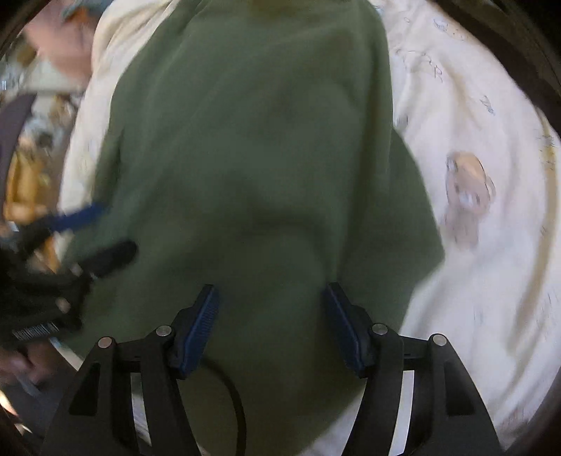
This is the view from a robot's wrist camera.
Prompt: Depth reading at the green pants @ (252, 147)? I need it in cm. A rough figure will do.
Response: 11 centimetres

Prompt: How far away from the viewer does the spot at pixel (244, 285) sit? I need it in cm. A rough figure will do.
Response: 11 centimetres

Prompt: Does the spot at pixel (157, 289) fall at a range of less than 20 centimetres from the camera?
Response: Yes

